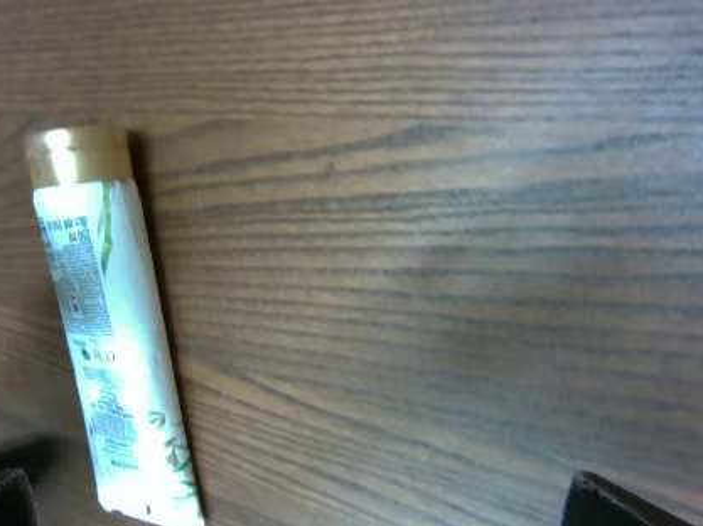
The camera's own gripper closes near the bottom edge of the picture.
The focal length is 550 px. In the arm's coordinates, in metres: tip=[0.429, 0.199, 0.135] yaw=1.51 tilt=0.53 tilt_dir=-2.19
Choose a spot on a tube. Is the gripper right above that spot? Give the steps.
Tube: at (88, 208)
Where the gripper would land: (452, 337)
Offset right in the image ≈ -0.161 m
Offset up in the image ≈ 0.051 m
Image right, in the arm's axes = (cos(yaw), sin(yaw)) = (cos(1.51), sin(1.51)) = (0.061, 0.998)
Image up, in the arm's axes = (-sin(yaw), cos(yaw)) = (-0.998, 0.061)
Move = offset right × image right + offset up × image up = -0.161 × (0.061, 0.998) + 0.051 × (-0.998, 0.061) = (-0.061, -0.158) m
New position = tip + move = (0.429, 0.199) + (-0.061, -0.158) = (0.368, 0.041) m
Length of the move = √((-0.061)² + (-0.158)²) = 0.169 m
Lined up (within 0.02 m)? 0.169 ≥ 0.02, so no
